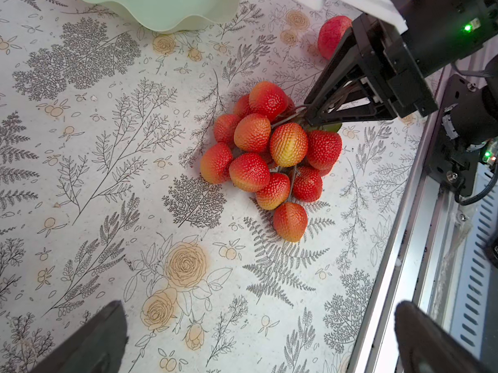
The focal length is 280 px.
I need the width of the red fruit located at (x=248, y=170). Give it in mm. 34 millimeters
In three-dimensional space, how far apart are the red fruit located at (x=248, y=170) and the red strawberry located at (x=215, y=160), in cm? 4.2 centimeters
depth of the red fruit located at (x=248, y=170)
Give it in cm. 25.8 centimeters
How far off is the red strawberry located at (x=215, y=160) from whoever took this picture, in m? 0.280 meters
